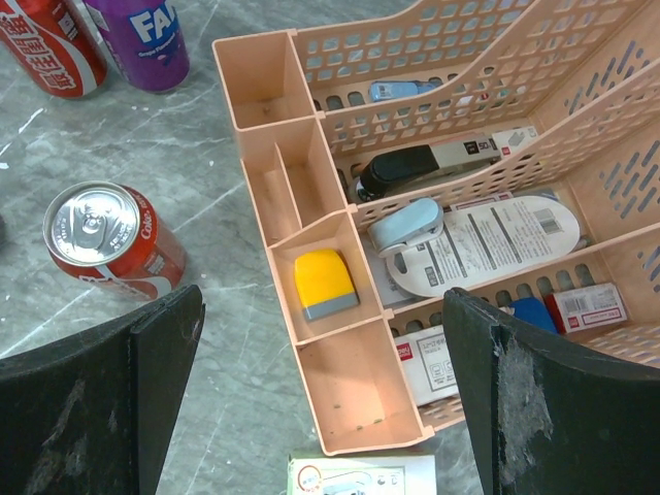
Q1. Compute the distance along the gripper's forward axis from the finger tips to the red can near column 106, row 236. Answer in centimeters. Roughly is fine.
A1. 7

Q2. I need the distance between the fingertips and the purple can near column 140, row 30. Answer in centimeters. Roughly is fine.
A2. 29

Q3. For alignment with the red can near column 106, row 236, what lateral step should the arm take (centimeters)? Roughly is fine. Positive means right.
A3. -13

